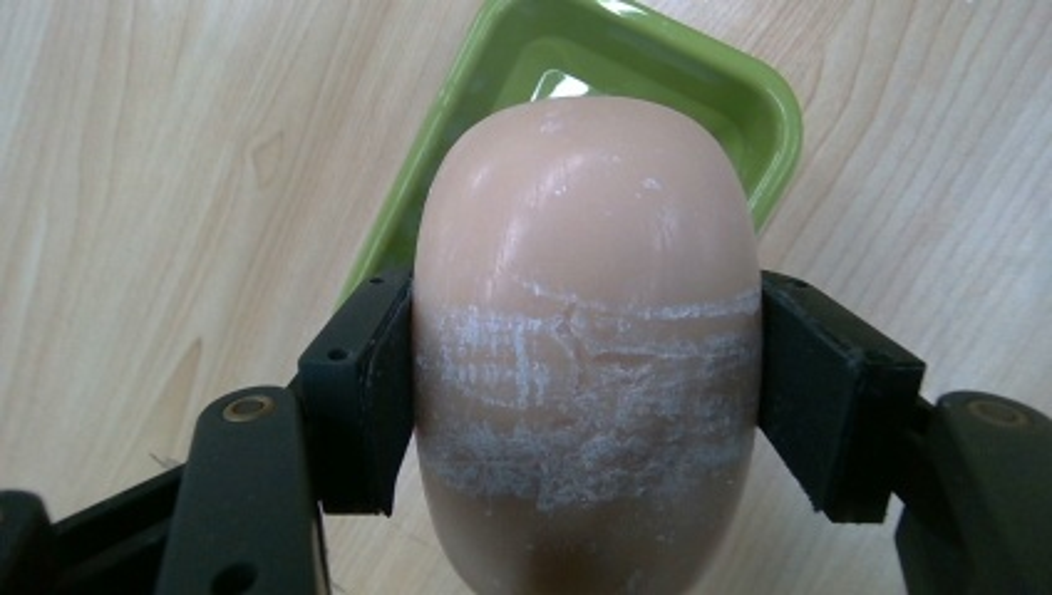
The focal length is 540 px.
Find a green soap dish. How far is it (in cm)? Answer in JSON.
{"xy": [549, 48], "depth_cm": 15.3}
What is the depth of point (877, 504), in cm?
7.1
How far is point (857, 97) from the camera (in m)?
0.16
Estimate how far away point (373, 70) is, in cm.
18.4
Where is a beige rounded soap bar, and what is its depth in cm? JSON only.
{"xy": [586, 286], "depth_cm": 6.7}
